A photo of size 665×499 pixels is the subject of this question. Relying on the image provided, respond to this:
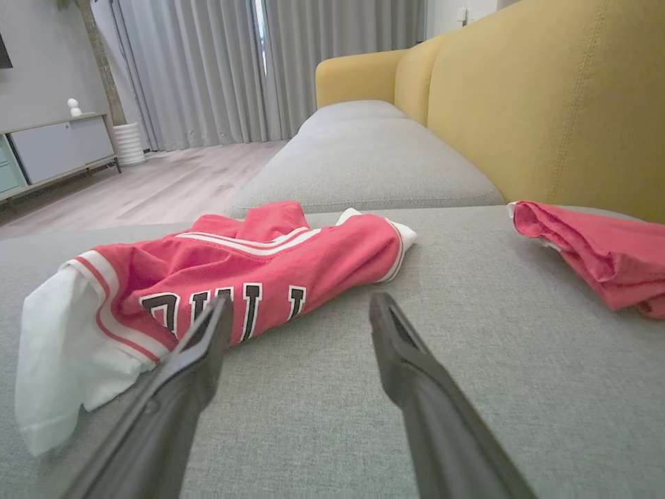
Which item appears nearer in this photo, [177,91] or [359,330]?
[359,330]

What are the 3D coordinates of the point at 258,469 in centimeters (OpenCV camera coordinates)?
(-3.8, 11.6, 16.7)

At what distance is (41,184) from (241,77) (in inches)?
84.61

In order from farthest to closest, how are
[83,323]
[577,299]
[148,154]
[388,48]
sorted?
[148,154] > [388,48] > [577,299] > [83,323]

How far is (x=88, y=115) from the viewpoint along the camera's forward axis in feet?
8.101

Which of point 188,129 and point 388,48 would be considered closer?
point 388,48

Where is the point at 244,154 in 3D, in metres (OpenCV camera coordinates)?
(-0.789, -0.847, 3.070)

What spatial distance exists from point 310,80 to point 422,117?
2186mm

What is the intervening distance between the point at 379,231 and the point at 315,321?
3.72 inches

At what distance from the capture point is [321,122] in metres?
1.650

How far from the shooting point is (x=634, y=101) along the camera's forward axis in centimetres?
52.1

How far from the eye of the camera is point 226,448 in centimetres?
17.6

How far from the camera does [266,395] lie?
0.203m

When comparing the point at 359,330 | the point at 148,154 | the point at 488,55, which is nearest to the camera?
the point at 359,330

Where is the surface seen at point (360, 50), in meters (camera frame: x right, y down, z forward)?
(0.250, -1.827, 3.316)

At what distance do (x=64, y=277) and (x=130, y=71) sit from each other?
13.908 feet

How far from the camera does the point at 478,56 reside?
931 millimetres

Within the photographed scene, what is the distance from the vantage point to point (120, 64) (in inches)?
132.97

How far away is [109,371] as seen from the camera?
0.679 feet

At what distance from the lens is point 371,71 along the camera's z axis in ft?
8.478

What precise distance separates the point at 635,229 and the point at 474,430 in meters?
0.325

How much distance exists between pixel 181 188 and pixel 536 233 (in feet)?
7.279
